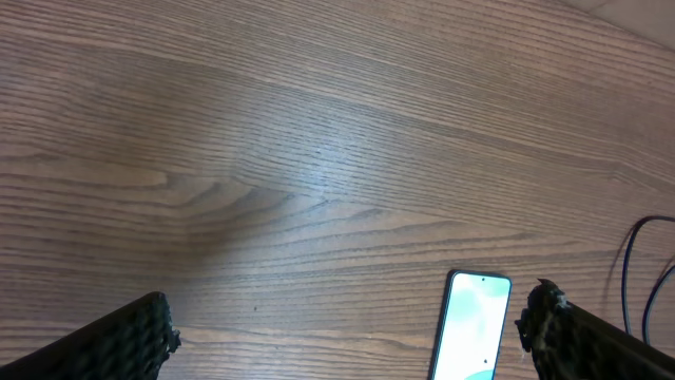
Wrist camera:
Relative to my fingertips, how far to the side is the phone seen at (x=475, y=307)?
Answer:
right: 14.2 centimetres
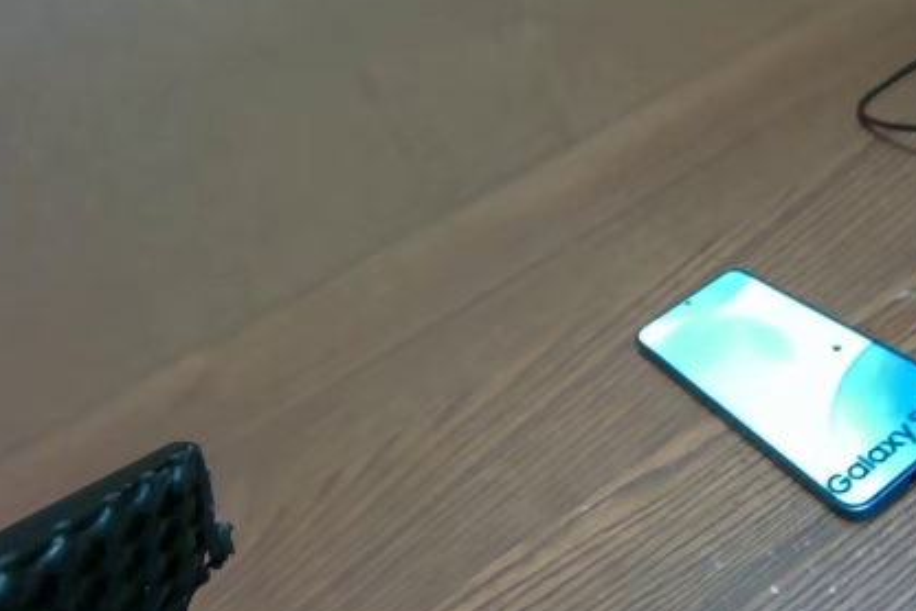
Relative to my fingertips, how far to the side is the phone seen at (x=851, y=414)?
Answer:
right: 12.0 centimetres
